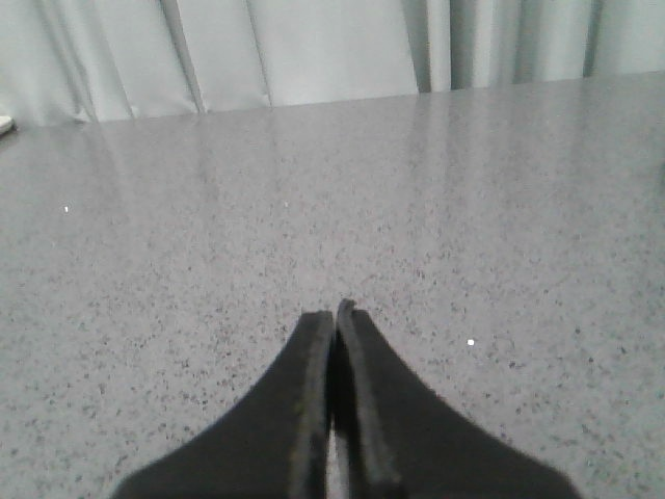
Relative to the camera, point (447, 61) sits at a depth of 65.3 centimeters.
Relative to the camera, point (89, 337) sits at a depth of 27.0 centimeters.
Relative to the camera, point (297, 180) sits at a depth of 43.8 centimeters.
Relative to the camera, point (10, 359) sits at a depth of 25.9 centimeters.
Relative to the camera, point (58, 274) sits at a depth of 33.1 centimeters.
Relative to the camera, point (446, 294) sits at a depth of 27.5 centimeters.
